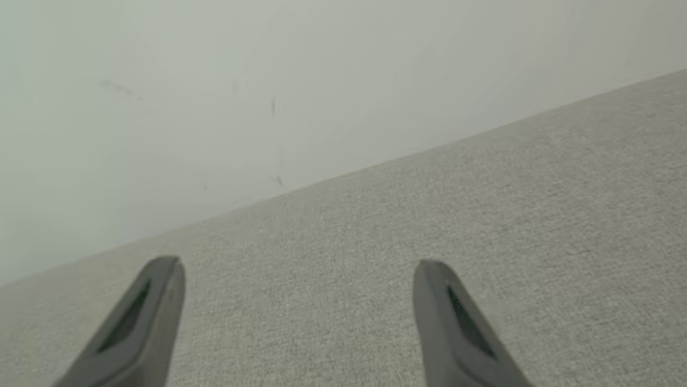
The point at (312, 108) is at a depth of twenty-six inches.
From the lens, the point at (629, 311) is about ten inches away.
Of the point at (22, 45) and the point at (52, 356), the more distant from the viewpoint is the point at (22, 45).
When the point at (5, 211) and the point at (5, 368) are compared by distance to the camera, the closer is the point at (5, 368).
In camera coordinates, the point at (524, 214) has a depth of twelve inches.
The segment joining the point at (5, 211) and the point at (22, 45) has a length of nine inches.
